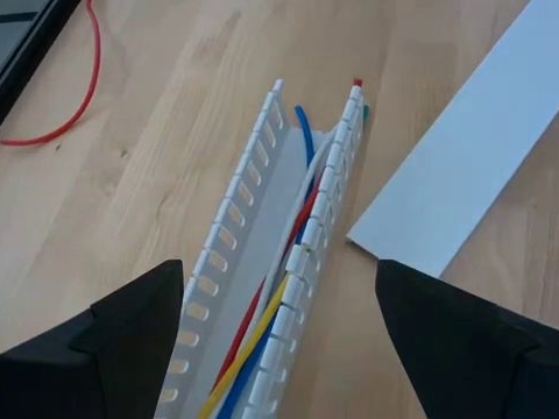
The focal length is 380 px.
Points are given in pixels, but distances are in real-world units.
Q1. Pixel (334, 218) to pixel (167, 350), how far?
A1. 14.6 centimetres

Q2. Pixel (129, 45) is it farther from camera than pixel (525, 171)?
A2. yes

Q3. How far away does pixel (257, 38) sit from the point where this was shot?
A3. 31.4 centimetres

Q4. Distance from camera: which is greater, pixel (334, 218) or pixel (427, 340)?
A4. pixel (334, 218)

